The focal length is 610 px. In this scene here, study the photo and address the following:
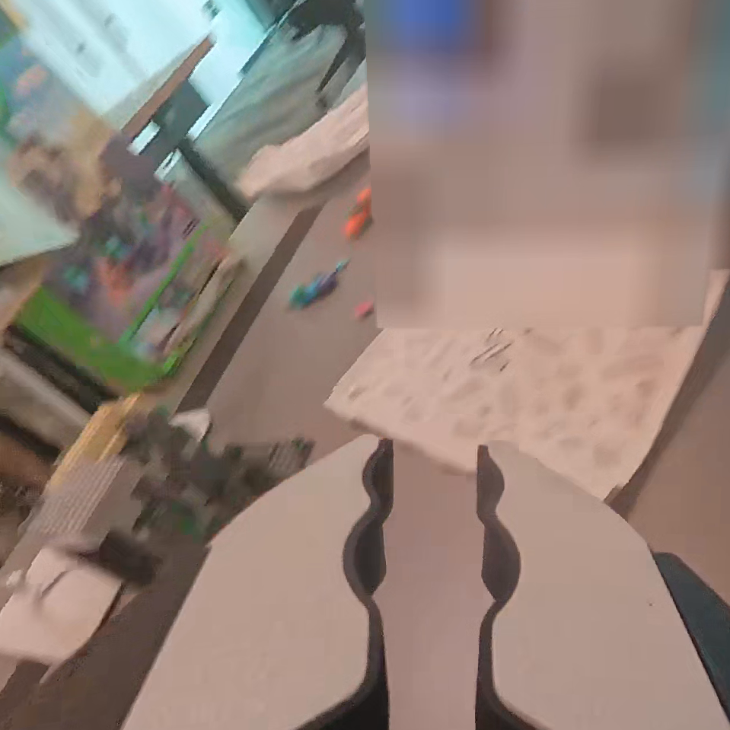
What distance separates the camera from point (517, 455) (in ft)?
0.379

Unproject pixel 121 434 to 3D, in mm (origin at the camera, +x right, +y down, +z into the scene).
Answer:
(-151, 51, 412)

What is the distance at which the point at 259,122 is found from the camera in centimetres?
489.5

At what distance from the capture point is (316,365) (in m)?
0.508

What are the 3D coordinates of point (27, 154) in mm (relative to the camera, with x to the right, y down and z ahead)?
(-291, -171, 640)

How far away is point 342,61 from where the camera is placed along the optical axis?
4.058 meters

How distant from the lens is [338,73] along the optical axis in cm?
415.1

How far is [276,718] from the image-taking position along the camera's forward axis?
2.47 inches

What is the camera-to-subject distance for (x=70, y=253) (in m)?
0.640

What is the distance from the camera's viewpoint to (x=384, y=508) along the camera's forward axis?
0.392ft

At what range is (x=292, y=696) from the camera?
0.066 meters
